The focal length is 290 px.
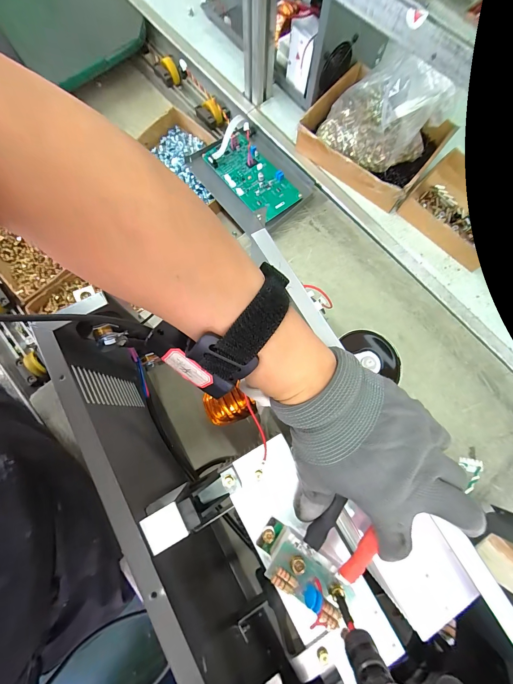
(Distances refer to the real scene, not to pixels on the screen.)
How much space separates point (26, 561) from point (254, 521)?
0.183 m

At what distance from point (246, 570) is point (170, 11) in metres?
1.079

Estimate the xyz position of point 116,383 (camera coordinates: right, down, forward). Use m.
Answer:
(-0.172, 0.050, 0.354)

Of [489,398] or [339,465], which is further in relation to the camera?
[489,398]

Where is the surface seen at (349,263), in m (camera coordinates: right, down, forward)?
(0.160, -0.136, 0.498)

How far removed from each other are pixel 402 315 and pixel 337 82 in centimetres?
42.3

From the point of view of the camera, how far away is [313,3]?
451mm

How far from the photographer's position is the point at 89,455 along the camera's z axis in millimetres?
212

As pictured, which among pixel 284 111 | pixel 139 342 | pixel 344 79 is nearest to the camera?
pixel 139 342

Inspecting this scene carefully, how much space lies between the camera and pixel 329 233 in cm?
51.1

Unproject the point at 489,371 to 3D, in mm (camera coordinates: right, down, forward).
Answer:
(368, 46, 455)

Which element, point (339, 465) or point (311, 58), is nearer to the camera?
point (339, 465)

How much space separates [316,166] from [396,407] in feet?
1.629

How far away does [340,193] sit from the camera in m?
0.525

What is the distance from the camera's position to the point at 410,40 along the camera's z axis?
0.287 metres

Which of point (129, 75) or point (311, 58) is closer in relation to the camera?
point (311, 58)

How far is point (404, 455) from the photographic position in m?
0.180

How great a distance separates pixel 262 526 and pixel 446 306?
44.9 cm

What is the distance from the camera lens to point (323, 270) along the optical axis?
1.620 ft

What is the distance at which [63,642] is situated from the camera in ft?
1.075

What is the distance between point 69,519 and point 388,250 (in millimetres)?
581

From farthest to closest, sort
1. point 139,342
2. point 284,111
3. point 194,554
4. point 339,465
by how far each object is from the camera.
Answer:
point 284,111 > point 194,554 > point 139,342 > point 339,465

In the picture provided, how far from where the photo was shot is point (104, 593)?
1.196 ft
